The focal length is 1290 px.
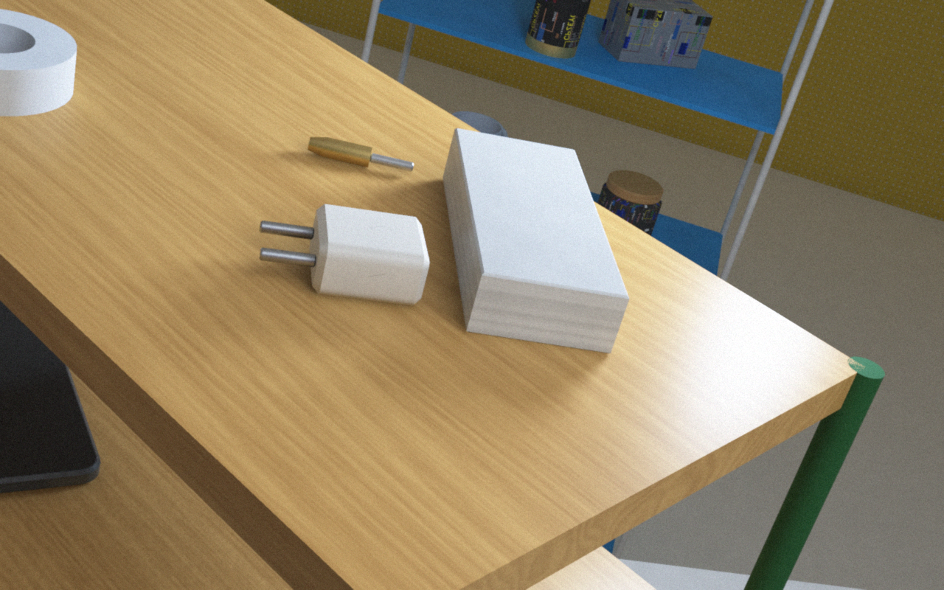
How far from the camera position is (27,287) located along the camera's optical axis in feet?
1.317

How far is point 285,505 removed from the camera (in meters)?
0.338

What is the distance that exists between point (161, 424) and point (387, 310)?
0.098 m

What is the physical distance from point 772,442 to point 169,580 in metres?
0.242

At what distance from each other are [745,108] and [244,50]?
1190 millimetres

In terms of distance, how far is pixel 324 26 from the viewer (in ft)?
13.090

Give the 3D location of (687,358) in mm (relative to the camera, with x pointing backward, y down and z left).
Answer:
(-454, 23, -76)

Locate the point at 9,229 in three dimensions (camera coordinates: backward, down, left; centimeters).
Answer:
(-42.3, -2.1, 15.2)

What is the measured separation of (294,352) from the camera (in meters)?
0.401

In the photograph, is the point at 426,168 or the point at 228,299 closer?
the point at 228,299

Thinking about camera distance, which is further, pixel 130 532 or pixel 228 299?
pixel 130 532

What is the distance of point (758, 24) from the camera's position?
3684 millimetres

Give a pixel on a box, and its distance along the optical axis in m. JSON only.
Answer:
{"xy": [530, 244], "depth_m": 0.449}

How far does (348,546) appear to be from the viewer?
33.0cm

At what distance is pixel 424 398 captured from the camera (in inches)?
15.56

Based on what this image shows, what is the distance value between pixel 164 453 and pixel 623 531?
13.7 cm

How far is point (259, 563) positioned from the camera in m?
0.531
